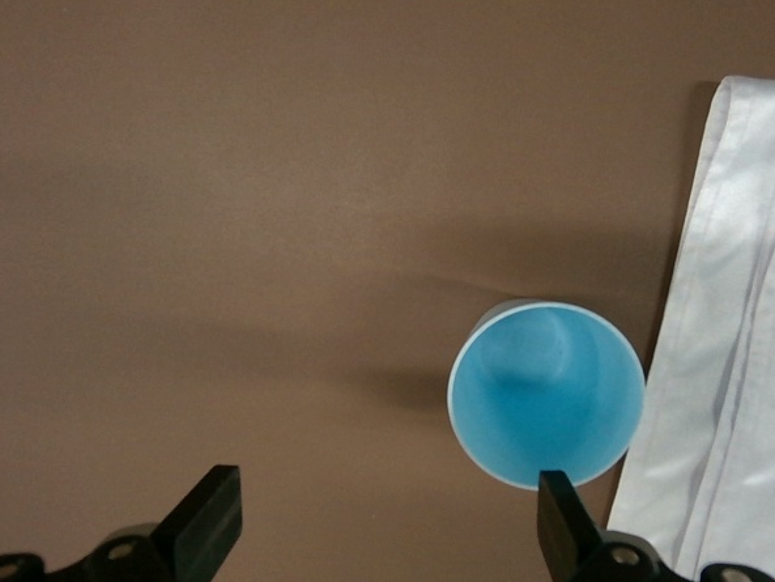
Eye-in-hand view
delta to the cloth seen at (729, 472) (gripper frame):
right: 18.0 cm, down: 4.2 cm, forward: 11.0 cm
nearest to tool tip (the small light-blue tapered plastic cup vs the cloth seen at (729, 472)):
the small light-blue tapered plastic cup
